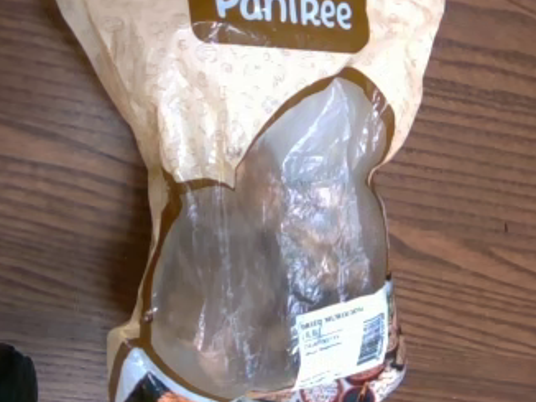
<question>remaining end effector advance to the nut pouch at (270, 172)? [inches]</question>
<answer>4.1 inches or so.</answer>
